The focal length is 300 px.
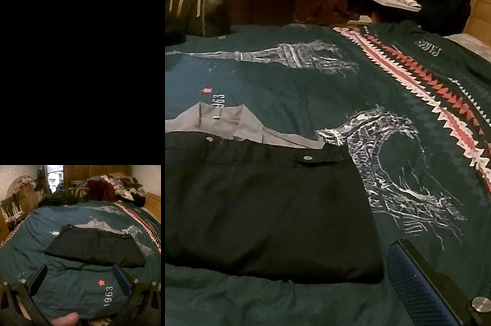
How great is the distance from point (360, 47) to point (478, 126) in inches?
24.44

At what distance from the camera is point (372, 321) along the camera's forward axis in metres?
0.326

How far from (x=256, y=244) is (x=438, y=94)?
0.676 m

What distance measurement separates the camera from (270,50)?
3.353 feet

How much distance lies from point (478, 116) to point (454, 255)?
0.439 meters

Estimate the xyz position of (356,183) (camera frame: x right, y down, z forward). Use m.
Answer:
(0.047, 0.033, 0.489)

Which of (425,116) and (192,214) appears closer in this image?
(192,214)

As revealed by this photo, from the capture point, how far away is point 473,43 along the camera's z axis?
47.60 inches

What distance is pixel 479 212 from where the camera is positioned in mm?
492

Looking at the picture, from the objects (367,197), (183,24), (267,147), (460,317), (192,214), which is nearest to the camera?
(460,317)

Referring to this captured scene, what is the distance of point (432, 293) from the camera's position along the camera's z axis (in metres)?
0.084

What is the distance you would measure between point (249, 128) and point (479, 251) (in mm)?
478

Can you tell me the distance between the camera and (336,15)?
57.97 inches

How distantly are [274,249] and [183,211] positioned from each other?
138mm

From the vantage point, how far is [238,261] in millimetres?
342

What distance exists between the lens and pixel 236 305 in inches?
12.37

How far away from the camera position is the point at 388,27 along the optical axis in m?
1.390

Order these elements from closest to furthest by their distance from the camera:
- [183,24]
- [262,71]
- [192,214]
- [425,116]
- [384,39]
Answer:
[192,214] < [425,116] < [262,71] < [183,24] < [384,39]

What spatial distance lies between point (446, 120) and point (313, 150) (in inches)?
14.35

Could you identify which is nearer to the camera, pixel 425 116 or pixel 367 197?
pixel 367 197

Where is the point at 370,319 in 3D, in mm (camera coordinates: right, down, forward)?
(59, 183, 329)

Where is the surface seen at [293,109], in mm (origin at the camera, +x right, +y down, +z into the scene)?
(-78, -121, 687)

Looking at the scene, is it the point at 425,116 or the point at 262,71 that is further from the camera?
the point at 262,71
